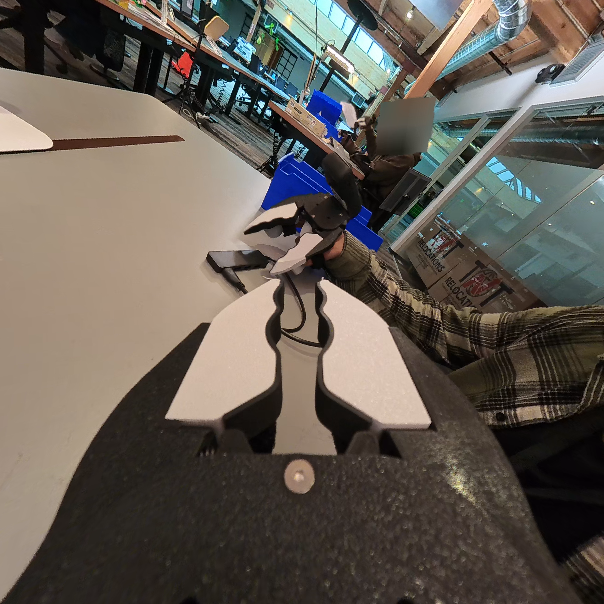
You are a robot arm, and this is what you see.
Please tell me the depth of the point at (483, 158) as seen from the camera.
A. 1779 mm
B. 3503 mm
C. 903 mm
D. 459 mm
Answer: B.
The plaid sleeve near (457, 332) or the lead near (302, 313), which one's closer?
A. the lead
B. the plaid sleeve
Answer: A.
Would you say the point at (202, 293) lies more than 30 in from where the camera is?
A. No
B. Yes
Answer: A.
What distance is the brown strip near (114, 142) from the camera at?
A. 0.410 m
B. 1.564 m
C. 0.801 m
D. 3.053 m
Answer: A.
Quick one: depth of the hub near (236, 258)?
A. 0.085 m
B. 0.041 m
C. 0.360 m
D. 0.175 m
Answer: C.
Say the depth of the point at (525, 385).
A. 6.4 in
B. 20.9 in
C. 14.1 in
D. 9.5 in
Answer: C.
